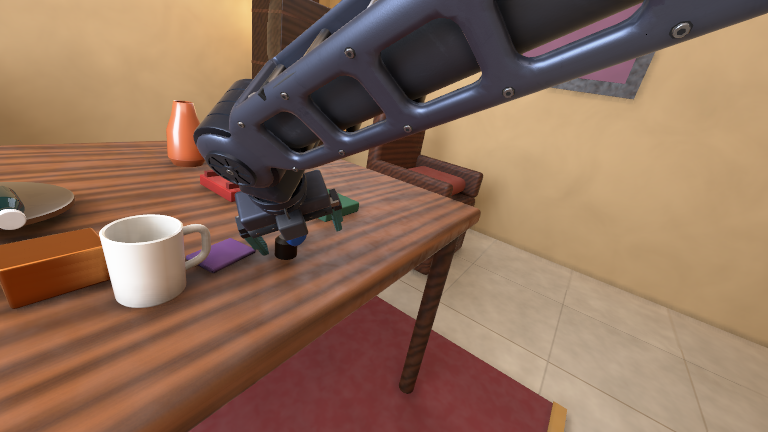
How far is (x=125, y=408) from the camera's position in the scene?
260mm

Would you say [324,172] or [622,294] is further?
[622,294]

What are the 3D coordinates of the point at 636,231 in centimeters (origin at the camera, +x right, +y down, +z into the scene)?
(174.3, 10.7, 212.2)

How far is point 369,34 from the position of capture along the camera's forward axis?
5.49 inches

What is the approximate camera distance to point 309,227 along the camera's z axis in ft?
2.03

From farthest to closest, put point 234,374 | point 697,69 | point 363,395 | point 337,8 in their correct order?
point 697,69 → point 363,395 → point 234,374 → point 337,8

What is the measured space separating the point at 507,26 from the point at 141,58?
2808mm

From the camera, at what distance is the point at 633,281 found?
2.20 metres

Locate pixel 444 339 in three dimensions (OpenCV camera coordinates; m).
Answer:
(0.287, 0.586, 1.459)

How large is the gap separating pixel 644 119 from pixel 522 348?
1669 mm

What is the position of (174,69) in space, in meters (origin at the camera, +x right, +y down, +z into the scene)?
(-1.558, -1.089, 2.285)

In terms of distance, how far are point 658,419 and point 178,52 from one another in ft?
11.47

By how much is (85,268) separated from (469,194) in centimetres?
209.8

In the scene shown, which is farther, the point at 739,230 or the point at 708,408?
the point at 739,230

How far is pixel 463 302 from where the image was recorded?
1781 millimetres

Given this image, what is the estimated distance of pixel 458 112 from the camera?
0.16 meters

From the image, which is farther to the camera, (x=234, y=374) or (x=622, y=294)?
(x=622, y=294)

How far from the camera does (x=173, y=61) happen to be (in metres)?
2.26

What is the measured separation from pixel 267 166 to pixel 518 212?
258.2 cm

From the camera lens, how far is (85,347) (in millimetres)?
304

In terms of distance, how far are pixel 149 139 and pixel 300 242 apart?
2.53 metres

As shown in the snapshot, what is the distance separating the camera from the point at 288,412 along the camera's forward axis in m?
1.03

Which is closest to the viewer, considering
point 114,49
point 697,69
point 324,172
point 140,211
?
point 140,211
